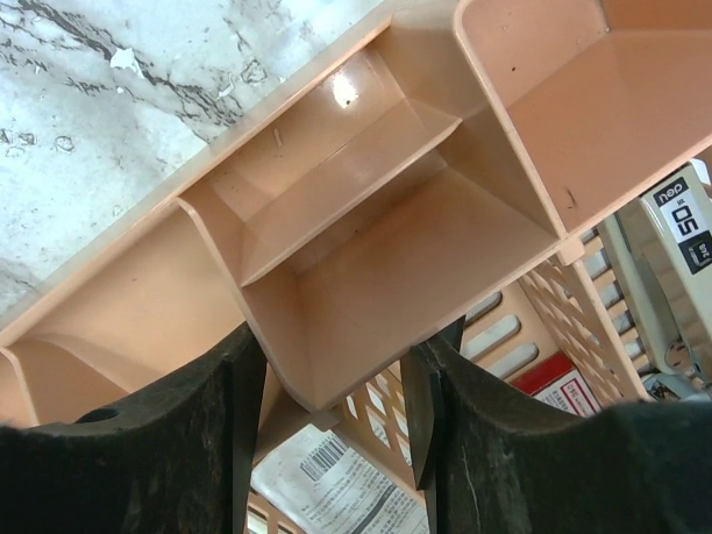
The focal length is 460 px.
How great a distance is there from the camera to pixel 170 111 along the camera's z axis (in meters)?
0.17

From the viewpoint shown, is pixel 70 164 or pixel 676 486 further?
pixel 70 164

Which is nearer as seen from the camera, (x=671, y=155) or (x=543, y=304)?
(x=671, y=155)

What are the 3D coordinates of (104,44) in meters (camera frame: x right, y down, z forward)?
(-0.085, -0.075, 0.152)

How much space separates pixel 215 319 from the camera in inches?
7.61

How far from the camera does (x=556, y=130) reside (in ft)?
0.46

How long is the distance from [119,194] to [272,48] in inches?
3.16

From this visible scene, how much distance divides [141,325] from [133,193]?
0.05 metres

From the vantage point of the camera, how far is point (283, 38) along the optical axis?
16.2 centimetres

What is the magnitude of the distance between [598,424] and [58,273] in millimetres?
203

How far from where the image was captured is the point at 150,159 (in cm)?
17.1

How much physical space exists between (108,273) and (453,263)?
131mm

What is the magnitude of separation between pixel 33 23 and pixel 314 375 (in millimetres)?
144

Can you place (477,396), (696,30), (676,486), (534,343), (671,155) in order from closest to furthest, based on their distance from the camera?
1. (676,486)
2. (477,396)
3. (671,155)
4. (696,30)
5. (534,343)

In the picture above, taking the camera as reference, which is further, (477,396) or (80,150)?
(80,150)

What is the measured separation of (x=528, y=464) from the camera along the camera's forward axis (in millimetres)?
42

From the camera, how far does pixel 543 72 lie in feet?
0.55

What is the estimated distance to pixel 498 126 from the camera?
106 mm

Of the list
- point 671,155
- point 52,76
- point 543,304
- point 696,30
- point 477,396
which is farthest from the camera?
point 543,304

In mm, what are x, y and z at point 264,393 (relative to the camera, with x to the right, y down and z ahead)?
(-22, 30, 110)

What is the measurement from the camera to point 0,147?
160 mm

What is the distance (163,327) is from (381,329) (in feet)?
0.36

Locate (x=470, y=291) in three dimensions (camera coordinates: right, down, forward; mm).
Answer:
(29, 6, 117)
